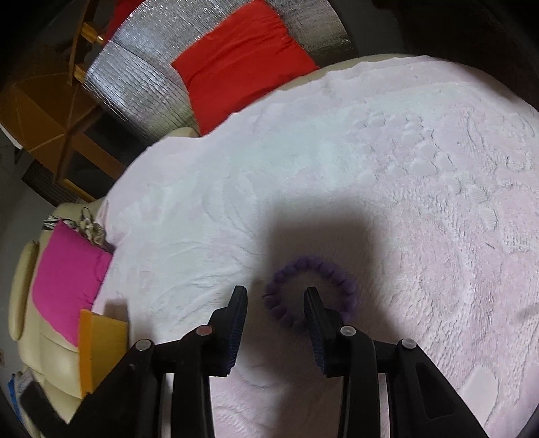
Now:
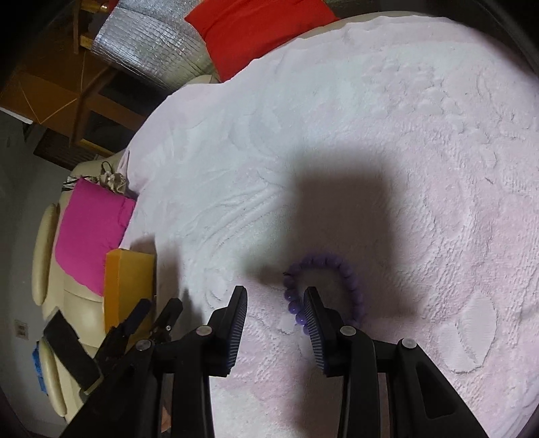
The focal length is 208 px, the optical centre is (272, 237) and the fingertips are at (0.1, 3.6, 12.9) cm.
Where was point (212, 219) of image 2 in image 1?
[183, 299]
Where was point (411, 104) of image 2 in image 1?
[402, 166]
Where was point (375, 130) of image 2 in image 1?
[363, 201]
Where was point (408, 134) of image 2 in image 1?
[400, 203]
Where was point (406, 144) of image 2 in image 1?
[398, 216]
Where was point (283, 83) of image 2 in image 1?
[261, 143]
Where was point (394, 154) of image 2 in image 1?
[385, 231]
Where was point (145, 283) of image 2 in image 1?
[119, 350]
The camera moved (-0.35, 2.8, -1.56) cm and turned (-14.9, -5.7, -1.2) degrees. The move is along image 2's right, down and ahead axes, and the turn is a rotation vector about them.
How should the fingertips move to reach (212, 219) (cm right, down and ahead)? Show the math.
In image 1: (183, 299)
Lens distortion: too large to triangulate
Depth by eye ≈ 22.5 cm
Right of the camera ≈ -6.8 cm
Down from the camera ≈ -2.1 cm
From the fingertips = (right, down, depth) - fingertips = (-6.8, -2.1, 22.5) - (0.1, 3.6, 12.9) = (-6.9, -5.7, 9.6) cm
Between the fingers? no
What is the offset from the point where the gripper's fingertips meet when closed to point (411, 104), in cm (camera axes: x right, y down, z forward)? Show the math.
In image 1: (402, 166)
Lens distortion: too large to triangulate
Depth by eye ≈ 11.9 cm
Right of the camera ≈ 11.8 cm
Down from the camera ≈ -11.3 cm
From the fingertips = (right, down, depth) - fingertips = (11.8, -11.3, 11.9) - (0.1, 3.6, 12.9) = (11.7, -14.9, -1.0) cm
Between the fingers? no
